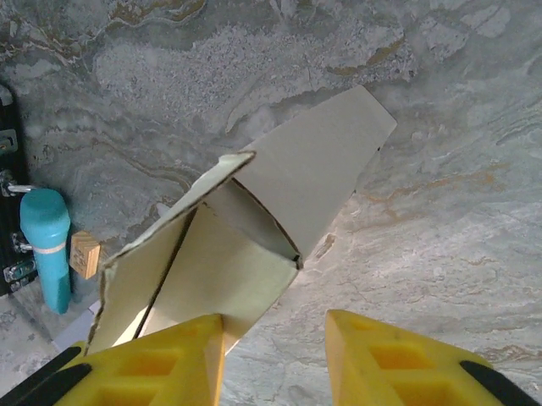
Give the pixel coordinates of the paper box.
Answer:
(279,211)

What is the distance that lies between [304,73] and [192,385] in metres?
0.163

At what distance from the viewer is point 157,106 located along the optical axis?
0.799ft

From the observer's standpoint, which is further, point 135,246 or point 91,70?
point 91,70

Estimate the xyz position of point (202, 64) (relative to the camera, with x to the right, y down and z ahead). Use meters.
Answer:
(-0.044, -0.089, 0.210)

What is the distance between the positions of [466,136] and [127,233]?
1.010ft

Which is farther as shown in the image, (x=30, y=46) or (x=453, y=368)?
(x=30, y=46)

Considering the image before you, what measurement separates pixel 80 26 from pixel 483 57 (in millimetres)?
267

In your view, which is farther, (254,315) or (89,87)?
(89,87)

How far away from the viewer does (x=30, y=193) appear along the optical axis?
1.117 feet

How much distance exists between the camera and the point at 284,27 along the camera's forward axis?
0.579 ft

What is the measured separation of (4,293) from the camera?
44.3 cm

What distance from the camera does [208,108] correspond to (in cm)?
22.3

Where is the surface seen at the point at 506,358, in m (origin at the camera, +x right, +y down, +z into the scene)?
(0.142, 0.094, 0.198)

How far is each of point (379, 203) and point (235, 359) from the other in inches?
9.54

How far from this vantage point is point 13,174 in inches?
14.10

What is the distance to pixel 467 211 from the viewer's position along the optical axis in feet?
0.568

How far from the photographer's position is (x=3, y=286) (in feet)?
1.424
